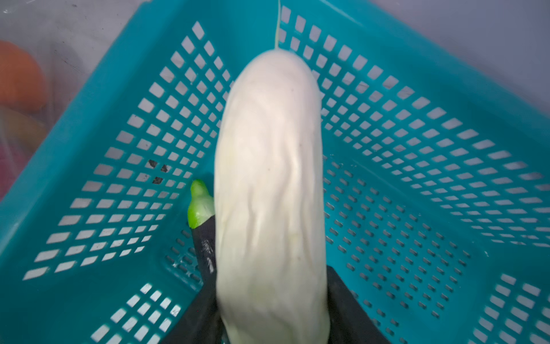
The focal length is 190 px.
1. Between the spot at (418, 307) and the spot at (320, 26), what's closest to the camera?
The spot at (320, 26) sits closer.
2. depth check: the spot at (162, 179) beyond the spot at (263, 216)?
yes
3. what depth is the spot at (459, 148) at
123 mm or so.
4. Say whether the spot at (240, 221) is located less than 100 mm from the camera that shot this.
yes
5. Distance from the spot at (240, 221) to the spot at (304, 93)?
Estimated: 48 mm.
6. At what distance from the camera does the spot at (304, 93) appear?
I'd estimate 71 mm.
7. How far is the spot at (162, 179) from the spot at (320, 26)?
Close to 154 mm.
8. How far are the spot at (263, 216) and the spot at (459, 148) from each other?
Estimated: 138 mm.
